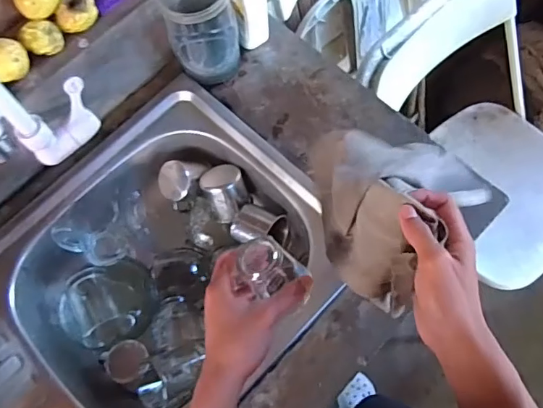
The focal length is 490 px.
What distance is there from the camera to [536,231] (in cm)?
107.4

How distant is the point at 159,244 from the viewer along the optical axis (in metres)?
0.781

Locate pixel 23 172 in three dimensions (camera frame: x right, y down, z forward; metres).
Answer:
(-0.370, -0.048, 0.728)

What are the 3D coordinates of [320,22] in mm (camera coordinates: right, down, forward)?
(95, -354, 950)

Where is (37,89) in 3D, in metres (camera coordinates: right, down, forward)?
(-0.307, -0.150, 0.641)

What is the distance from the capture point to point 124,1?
671mm

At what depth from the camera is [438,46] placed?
0.964 metres

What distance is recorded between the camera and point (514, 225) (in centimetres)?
108.8

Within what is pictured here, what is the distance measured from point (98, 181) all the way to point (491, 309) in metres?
1.210

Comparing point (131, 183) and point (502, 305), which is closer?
point (131, 183)

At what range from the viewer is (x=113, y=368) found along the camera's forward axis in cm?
67.2

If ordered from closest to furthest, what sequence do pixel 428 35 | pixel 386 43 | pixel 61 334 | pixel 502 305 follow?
pixel 61 334, pixel 386 43, pixel 428 35, pixel 502 305

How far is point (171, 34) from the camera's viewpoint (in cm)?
68.0

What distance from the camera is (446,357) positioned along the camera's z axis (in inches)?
15.91

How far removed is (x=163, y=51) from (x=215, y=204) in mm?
245

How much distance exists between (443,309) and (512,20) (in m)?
0.859

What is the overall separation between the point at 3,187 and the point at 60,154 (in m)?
0.142

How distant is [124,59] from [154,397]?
18.75 inches

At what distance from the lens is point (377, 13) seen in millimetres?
1015

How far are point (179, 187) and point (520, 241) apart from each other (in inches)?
30.43

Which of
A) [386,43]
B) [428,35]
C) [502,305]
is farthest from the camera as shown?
[502,305]

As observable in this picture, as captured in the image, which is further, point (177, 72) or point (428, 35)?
point (428, 35)

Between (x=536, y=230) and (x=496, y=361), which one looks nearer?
(x=496, y=361)
